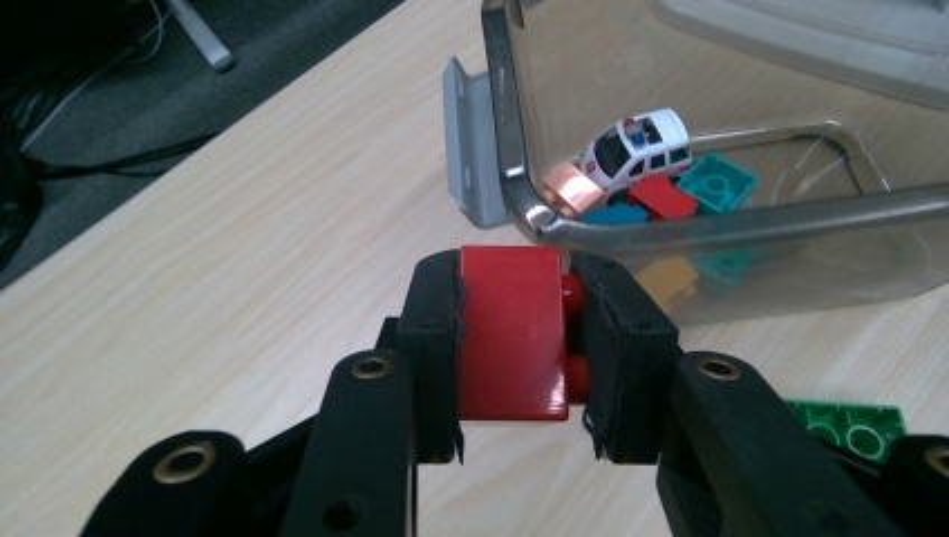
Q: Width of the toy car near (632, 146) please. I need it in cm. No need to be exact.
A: 3 cm
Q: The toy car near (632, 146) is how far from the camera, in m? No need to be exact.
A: 0.27 m
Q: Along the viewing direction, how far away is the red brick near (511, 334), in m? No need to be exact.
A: 0.09 m
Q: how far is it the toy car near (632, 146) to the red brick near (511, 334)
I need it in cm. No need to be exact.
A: 21 cm
